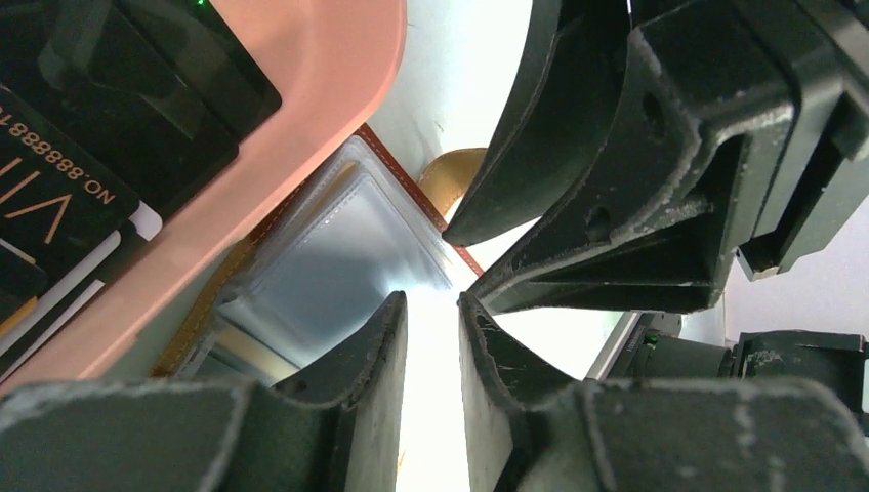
On which side of the glossy black card at x=82, y=67 do the gripper's jaws appear in the photo, left or right? Answer: right
Say left or right: where is the gripper relative to the pink oval tray at x=324, y=45 in the picture? Answer: right
